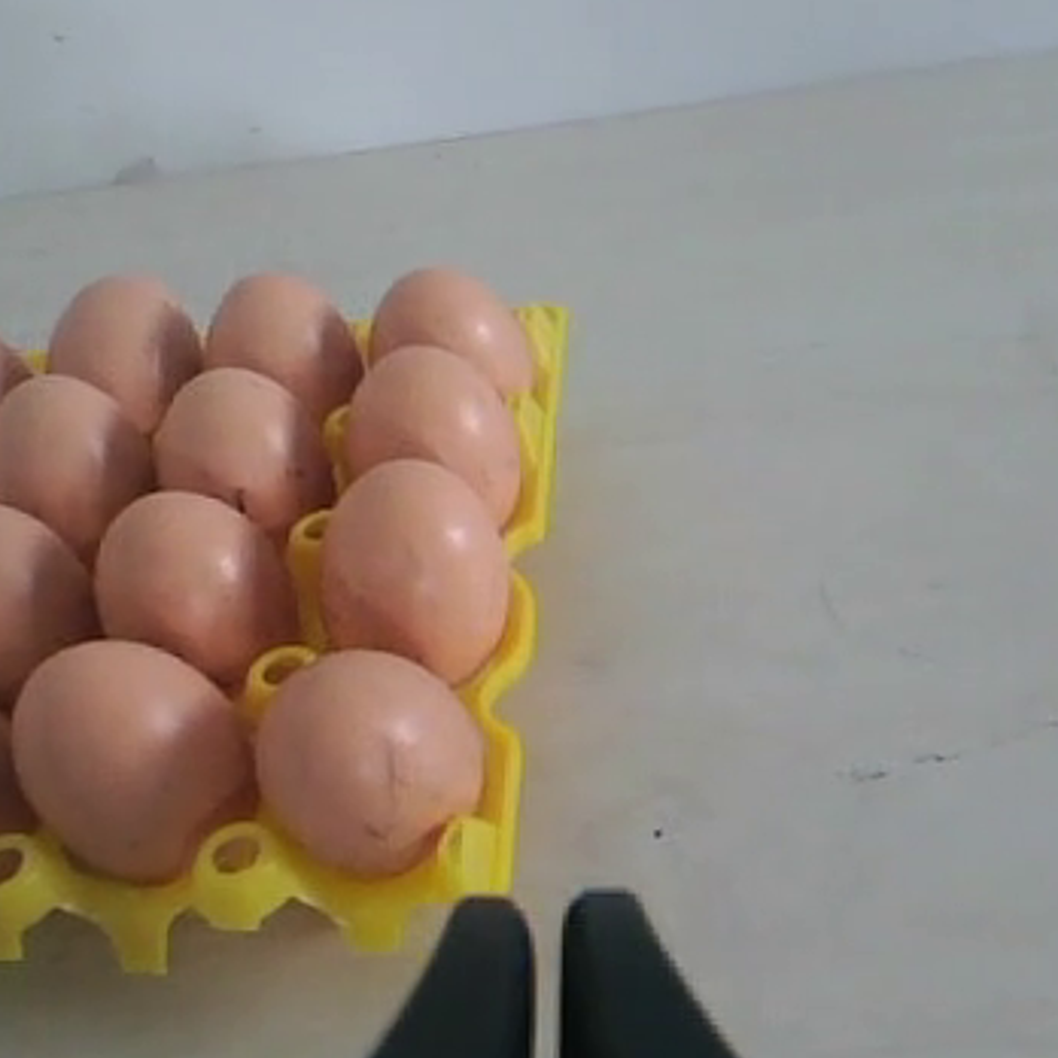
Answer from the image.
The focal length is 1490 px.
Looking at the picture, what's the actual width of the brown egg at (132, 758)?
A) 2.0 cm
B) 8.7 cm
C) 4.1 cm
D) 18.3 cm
C) 4.1 cm
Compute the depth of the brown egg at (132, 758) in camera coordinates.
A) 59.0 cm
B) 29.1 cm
B) 29.1 cm
